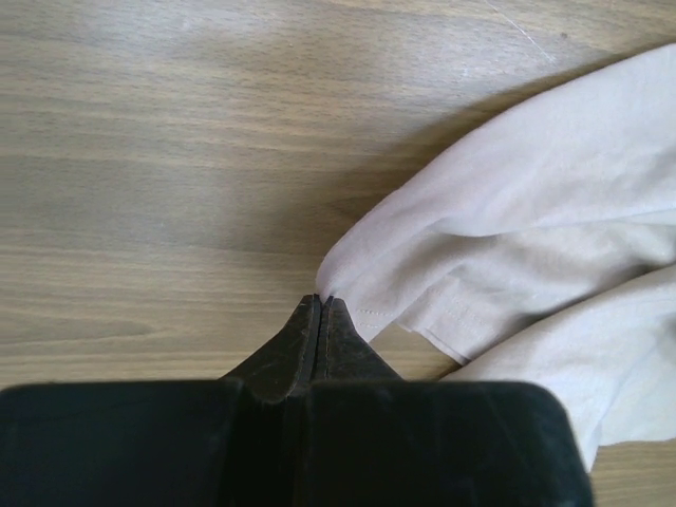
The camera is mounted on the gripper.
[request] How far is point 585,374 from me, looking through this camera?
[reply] 0.234m.
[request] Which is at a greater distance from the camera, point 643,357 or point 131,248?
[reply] Point 643,357.
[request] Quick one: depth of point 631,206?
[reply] 0.195m.
